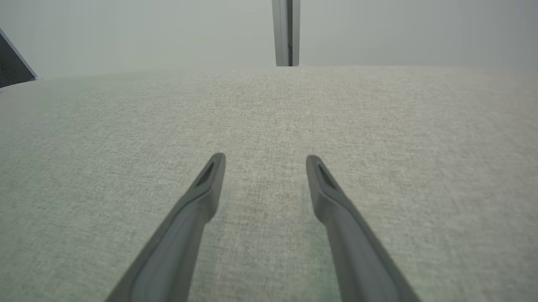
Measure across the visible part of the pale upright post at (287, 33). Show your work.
Real size ~ 6.4 cm
Edge pixels: (273, 33), (299, 33)
Size in the image = 299 - 273 = 26 px
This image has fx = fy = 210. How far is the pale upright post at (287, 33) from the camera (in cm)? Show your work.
Distance = focal length * real size / size in the image = 210 * 6.4 / 26 = 51.7 cm
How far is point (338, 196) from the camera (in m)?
0.080
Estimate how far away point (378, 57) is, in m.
0.500
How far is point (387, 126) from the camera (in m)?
0.154
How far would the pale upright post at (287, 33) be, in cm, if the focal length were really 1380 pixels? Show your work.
Distance = focal length * real size / size in the image = 1380 * 6.4 / 26 = 339.7 cm
